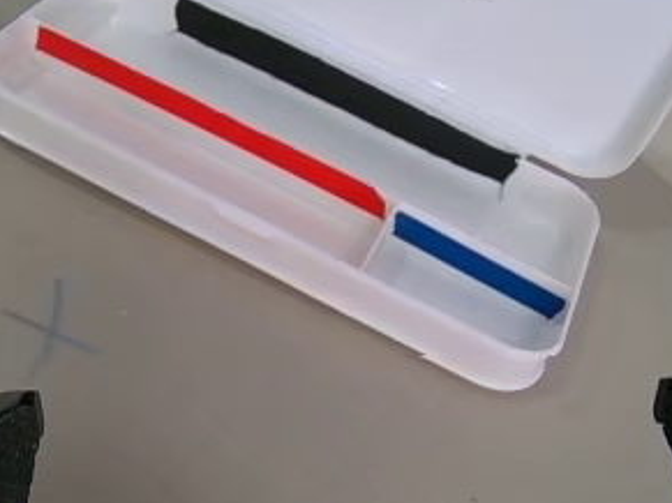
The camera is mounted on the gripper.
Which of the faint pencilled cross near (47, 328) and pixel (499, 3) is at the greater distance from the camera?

pixel (499, 3)

